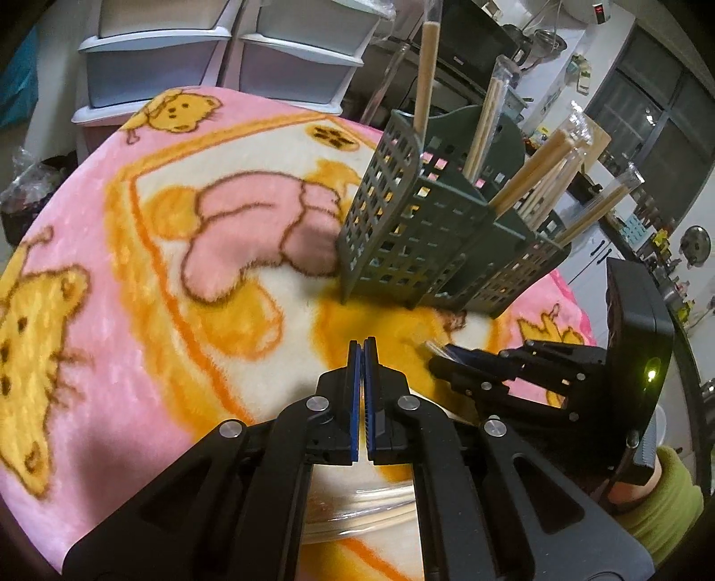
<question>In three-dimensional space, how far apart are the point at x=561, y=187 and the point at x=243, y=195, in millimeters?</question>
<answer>298 mm</answer>
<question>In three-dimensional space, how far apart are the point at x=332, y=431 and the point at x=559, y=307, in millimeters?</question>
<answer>423 mm</answer>
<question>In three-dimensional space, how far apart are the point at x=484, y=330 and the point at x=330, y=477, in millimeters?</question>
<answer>192 mm</answer>
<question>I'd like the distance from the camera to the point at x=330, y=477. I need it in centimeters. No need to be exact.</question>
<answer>12 cm</answer>
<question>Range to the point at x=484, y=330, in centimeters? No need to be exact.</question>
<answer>24 cm</answer>
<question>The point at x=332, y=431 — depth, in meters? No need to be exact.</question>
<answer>0.07 m</answer>
